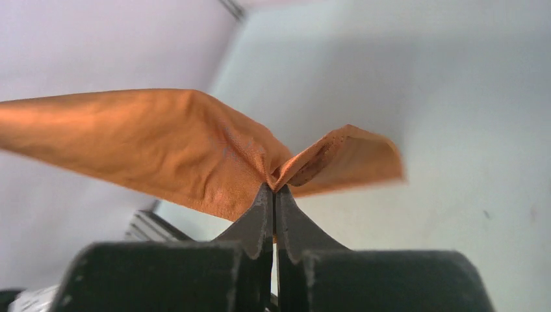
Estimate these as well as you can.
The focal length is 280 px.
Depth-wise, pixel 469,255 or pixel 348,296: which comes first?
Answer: Pixel 348,296 is closer.
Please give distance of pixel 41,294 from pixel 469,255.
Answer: ~72.7 cm
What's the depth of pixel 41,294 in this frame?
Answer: 51.7 cm, roughly.
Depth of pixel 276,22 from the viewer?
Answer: Somewhere near 83.7 cm.
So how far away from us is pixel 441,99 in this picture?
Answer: Somewhere near 48.3 cm.
